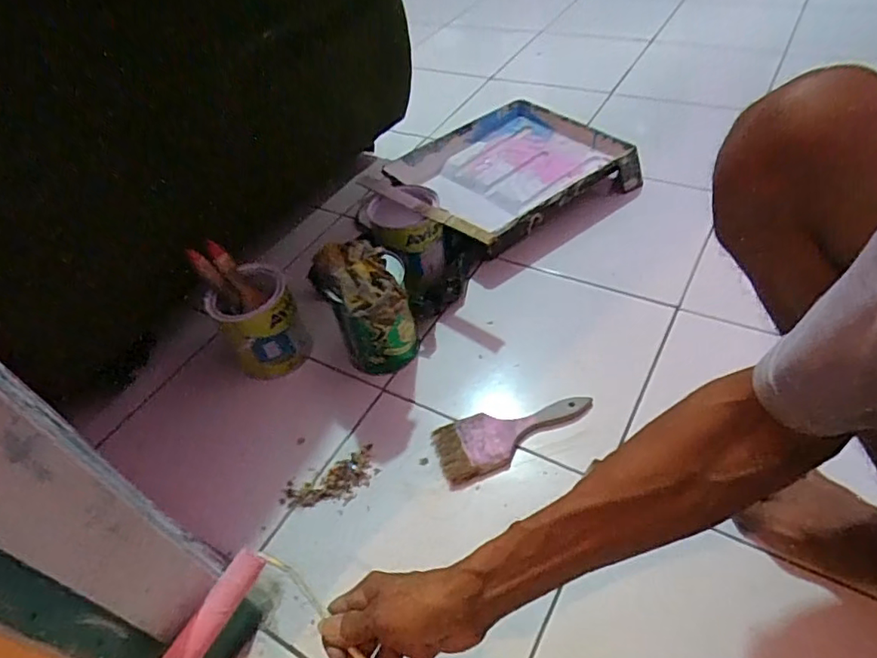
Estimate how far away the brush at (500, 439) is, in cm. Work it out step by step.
Opposite edges: (438, 461), (592, 404)
Physical size parallel to the image plane ≈ 19.5 cm
Size in pixels = √((592 - 438)² + (461 - 404)²) = 164 px
Focal length ≈ 550 px
Distance = focal length · physical size / size in pixels = 550 · 19.5 / 164 = 65.4 cm
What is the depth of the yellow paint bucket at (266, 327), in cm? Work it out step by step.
Opposite edges: (238, 268), (300, 365)
Physical size parallel to the image plane ≈ 15.8 cm
Size in pixels = √((300 - 238)² + (365 - 268)²) = 115 px
Distance = focal length · physical size / size in pixels = 550 · 15.8 / 115 = 75.6 cm
